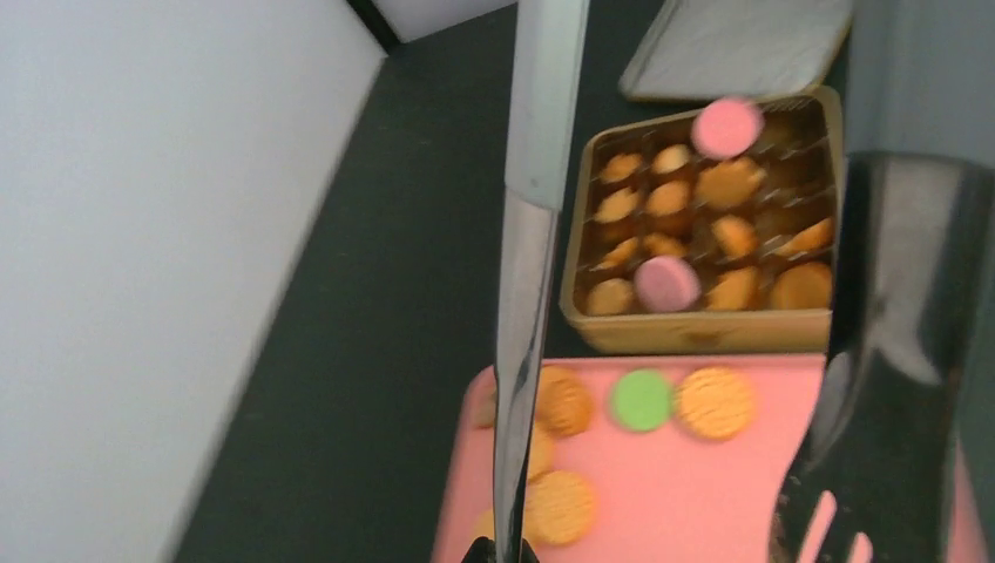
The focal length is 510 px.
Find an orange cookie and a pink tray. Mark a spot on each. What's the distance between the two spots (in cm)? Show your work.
Orange cookie: at (716, 401), depth: about 33.1 cm
Pink tray: at (685, 489), depth: about 32.4 cm
Difference in the image plane: about 5.9 cm
Depth difference = 33.1 - 32.4 = 0.7 cm
Distance = sqrt(difference in the image plane^2 + depth difference^2) = sqrt(5.9^2 + 0.7^2) = 5.9 cm
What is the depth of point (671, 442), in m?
0.341
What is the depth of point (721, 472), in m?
0.319
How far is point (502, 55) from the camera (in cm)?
68.5
